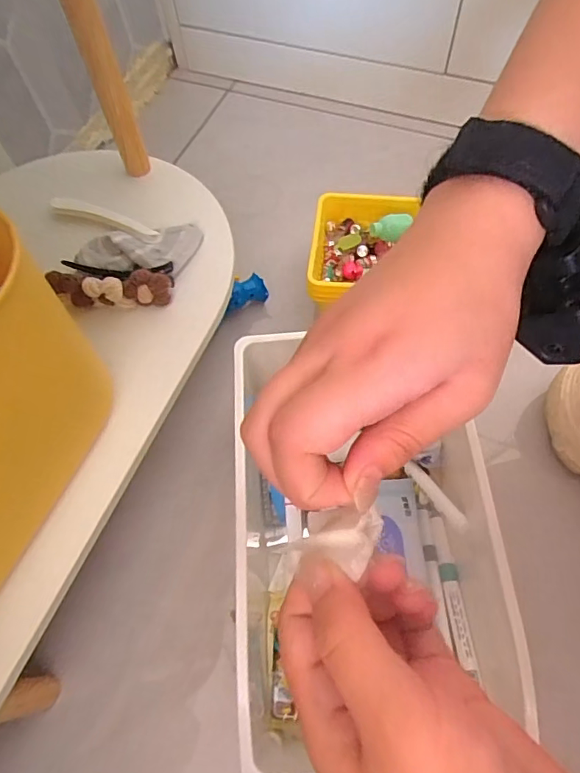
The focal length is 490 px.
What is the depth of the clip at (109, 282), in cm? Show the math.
Opposite edges: (45, 279), (174, 283)
Real size ≈ 10.2 cm
Size in pixels = √((174 - 45)² + (283 - 279)²) = 129 px
Depth = focal length · real size / size in pixels = 490 · 10.2 / 129 = 38.7 cm
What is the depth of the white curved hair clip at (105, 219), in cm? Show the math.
Opposite edges: (51, 201), (160, 235)
Real size ≈ 10.2 cm
Size in pixels = √((160 - 51)² + (235 - 201)²) = 114 px
Depth = focal length · real size / size in pixels = 490 · 10.2 / 114 = 43.8 cm
